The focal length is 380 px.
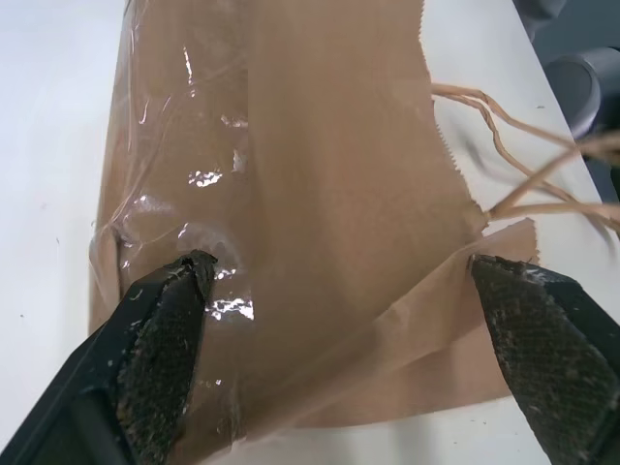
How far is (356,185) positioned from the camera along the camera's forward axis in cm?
11.4

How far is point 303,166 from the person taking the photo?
117 mm

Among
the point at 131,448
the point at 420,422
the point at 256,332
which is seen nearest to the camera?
the point at 131,448

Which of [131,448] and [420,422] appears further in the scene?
[420,422]

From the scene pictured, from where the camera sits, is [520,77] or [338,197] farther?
[520,77]

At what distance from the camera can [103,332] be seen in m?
0.065

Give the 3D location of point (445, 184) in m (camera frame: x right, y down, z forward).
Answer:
(0.041, -0.016, 0.116)

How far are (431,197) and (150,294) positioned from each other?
81 mm

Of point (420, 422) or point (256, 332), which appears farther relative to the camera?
point (420, 422)

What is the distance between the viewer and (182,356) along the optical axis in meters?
0.079

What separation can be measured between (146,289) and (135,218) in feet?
0.131

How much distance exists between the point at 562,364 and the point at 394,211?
0.057 metres

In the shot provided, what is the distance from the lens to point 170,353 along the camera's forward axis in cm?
7.3

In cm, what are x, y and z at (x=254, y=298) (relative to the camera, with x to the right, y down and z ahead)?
(-1.5, 1.7, 10.6)

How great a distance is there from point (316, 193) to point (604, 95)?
0.328 metres

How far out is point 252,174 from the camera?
119 millimetres

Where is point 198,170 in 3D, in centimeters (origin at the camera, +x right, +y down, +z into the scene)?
(-3.4, -2.0, 11.8)

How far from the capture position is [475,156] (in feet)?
0.634

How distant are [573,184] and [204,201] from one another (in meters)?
0.182

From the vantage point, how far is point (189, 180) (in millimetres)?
116

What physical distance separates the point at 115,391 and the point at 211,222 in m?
0.062

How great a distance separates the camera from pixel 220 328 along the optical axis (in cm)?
10.0

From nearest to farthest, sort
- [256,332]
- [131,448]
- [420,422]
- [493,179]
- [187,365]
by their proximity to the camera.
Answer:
[131,448] → [187,365] → [256,332] → [420,422] → [493,179]
